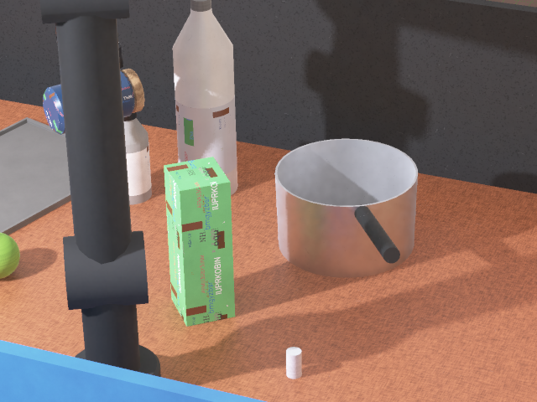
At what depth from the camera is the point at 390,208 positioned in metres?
2.359

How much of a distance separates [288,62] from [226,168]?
29.9cm

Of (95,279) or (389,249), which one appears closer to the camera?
(95,279)

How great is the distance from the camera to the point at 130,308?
209.7 centimetres

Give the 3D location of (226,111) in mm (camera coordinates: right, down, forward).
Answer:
(-61, -131, 2534)

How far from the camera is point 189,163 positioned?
2.257 metres

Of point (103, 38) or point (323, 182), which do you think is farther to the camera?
point (323, 182)

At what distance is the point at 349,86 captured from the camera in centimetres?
277.5

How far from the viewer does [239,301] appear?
7.709ft

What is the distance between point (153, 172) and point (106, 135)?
0.698 meters

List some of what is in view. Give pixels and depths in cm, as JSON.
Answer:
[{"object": "cylinder", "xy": [294, 363], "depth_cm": 217.7}, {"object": "bottle", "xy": [205, 91], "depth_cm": 250.2}]

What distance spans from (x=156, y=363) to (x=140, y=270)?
16.5 centimetres

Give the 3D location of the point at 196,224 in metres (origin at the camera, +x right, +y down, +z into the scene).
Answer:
(-0.092, 0.030, 2.226)

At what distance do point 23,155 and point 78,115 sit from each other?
78.1 cm

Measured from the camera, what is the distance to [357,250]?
2374 mm

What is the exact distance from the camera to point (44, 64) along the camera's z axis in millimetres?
2995

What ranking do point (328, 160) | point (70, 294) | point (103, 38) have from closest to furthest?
point (103, 38), point (70, 294), point (328, 160)

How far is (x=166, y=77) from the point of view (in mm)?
2907
